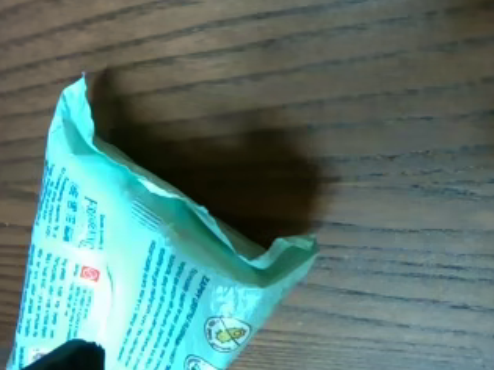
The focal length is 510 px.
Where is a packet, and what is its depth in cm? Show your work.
Location: (152, 284)
Edges: (36, 218), (238, 352)
Size in the image = sqrt((238 - 36)**2 + (352 - 218)**2) = 242 px
Real size ~ 6.6 cm
Depth = focal length * real size / size in the image = 510 * 6.6 / 242 = 13.9 cm
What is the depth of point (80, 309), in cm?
15.2
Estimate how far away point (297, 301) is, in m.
0.157
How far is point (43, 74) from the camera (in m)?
0.146
